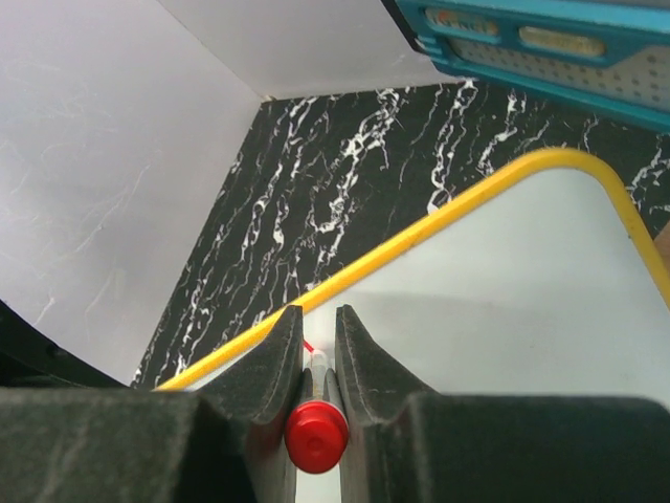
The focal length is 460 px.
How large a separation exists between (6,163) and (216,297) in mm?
312

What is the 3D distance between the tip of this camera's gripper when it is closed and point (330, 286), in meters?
0.037

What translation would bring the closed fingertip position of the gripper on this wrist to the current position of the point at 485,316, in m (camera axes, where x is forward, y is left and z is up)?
(0.035, -0.065, -0.006)

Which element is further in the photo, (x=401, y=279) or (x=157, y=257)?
(x=157, y=257)

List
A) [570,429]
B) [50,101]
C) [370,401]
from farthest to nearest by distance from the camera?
1. [50,101]
2. [370,401]
3. [570,429]

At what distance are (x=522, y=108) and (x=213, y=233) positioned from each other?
468mm

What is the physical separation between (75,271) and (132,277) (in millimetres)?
82

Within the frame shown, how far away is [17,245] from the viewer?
1.901ft

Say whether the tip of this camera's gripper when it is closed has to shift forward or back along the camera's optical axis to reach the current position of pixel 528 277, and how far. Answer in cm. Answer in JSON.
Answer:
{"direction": "forward", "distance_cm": 2.7}

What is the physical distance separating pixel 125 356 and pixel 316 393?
0.706m

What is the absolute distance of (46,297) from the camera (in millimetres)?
614

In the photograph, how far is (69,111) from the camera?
0.598m

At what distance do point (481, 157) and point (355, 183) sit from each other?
0.157 metres

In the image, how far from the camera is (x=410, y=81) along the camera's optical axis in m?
0.584

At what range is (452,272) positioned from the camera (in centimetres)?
17.7

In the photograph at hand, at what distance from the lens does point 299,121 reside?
2.275 ft

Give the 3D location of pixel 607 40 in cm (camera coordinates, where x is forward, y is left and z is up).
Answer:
(10.9, -6.5, 5.0)

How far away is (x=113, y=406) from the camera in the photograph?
0.033m

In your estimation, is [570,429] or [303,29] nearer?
[570,429]

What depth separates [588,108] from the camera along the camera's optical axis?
0.468ft

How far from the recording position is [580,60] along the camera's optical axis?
12.2 centimetres

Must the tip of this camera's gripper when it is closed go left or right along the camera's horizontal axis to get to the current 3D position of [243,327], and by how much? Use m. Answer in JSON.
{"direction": "left", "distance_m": 0.113}

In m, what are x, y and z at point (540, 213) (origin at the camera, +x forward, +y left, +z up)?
(0.165, -0.074, 0.014)

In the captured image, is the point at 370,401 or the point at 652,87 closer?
the point at 370,401

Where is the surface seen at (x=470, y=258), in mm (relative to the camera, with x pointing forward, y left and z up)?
(174, -51, -3)

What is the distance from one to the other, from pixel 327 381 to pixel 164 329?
63.2cm

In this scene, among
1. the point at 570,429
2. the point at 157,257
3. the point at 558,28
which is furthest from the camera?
the point at 157,257
